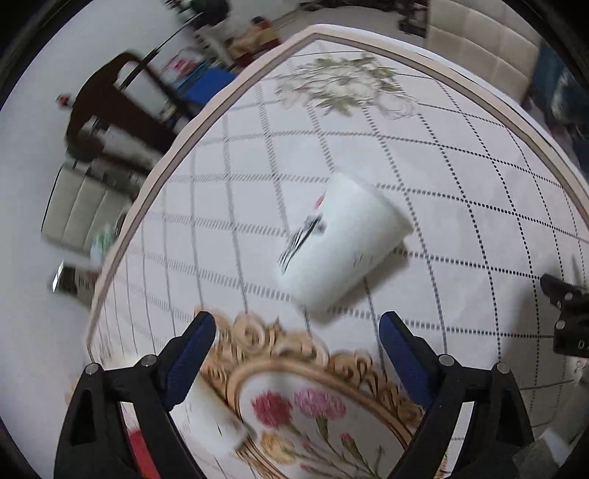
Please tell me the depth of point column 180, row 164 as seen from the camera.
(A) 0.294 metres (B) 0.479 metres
(A) 0.294 metres
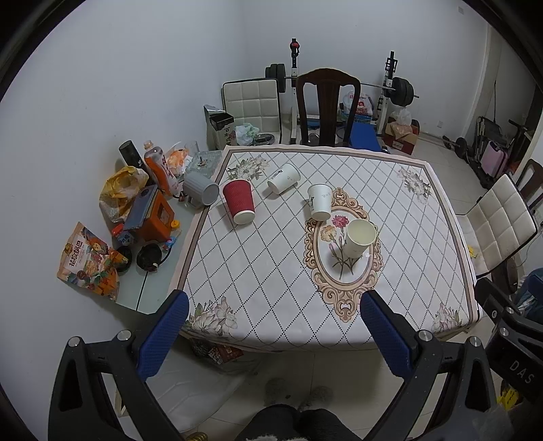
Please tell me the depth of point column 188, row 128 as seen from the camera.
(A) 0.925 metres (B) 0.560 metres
(A) 0.925 metres
